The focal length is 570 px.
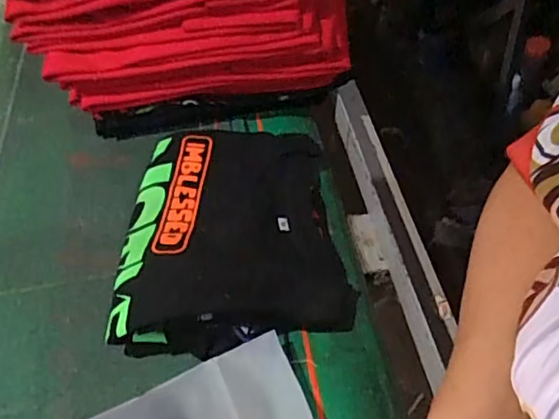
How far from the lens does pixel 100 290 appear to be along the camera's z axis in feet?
1.617

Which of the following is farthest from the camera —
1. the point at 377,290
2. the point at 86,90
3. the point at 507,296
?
the point at 86,90

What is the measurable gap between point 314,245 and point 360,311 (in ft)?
0.239

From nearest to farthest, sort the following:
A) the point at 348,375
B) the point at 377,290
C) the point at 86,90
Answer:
the point at 348,375
the point at 377,290
the point at 86,90

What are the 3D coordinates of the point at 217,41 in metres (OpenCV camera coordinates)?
(-0.059, -0.161, 0.552)

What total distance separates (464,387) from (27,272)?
0.383 meters

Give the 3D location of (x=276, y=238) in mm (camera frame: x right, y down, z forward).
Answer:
(-2, 25, 497)

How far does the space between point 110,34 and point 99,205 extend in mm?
166

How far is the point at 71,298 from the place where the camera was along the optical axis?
49.4cm

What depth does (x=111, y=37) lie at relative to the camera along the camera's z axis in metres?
0.565

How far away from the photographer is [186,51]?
55.6 centimetres

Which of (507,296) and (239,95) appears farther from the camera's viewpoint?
(239,95)

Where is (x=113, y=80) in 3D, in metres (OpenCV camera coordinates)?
(-0.163, -0.127, 0.574)

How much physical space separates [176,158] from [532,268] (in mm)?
334

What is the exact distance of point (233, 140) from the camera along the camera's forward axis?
0.564 metres

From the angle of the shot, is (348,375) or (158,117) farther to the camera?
(158,117)

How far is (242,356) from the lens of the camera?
425 millimetres

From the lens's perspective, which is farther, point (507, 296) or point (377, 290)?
point (377, 290)

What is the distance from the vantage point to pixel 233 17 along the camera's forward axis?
0.539m

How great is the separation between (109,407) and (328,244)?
0.715 ft

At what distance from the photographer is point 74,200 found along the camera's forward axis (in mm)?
571

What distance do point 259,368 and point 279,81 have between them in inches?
11.72

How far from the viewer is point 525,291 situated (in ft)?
1.072
